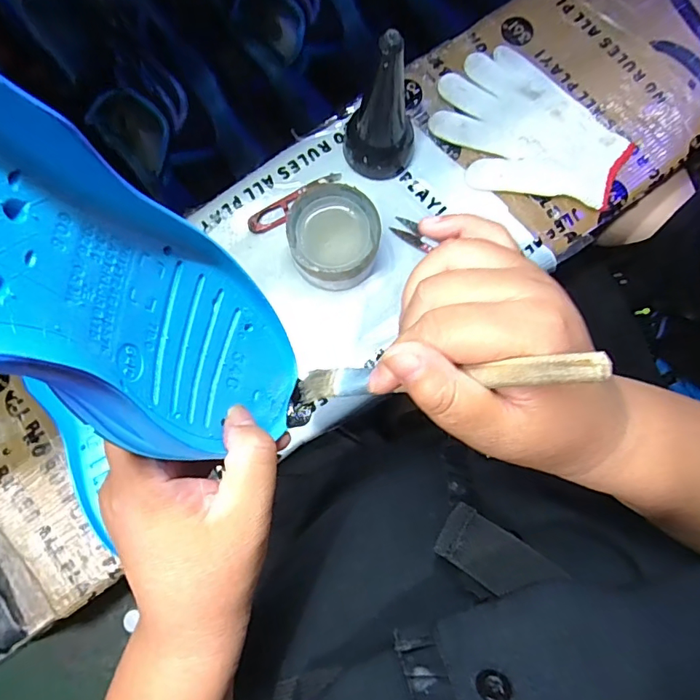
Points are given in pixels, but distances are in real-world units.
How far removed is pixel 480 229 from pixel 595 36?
1.470 ft

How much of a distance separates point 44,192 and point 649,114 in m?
0.58

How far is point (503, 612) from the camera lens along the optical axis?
0.656ft

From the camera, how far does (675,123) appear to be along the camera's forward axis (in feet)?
1.67

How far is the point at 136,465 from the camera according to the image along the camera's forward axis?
0.655 feet

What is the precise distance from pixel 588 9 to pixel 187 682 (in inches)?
27.05

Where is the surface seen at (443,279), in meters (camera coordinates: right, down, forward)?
(0.039, -0.030, 0.202)

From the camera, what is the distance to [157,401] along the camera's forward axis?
19.4cm

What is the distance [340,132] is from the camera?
49.2cm

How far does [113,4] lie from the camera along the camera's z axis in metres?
0.55

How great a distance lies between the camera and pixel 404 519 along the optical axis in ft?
0.98

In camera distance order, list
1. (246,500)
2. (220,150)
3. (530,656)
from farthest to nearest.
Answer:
(220,150) > (246,500) > (530,656)

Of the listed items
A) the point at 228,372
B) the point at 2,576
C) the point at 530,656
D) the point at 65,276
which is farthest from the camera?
the point at 2,576

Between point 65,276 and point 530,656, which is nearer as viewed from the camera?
point 65,276

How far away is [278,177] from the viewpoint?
1.579ft

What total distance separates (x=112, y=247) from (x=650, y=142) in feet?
1.78

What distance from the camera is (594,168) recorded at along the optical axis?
1.587ft

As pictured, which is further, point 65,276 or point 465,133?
point 465,133

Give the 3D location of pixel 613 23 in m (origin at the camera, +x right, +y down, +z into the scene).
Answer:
(0.286, -0.353, 0.522)

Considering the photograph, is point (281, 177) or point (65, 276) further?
point (281, 177)

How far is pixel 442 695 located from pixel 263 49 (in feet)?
1.99

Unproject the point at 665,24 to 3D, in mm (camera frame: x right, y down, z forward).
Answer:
(349, -361, 534)

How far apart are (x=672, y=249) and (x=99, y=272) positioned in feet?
2.15
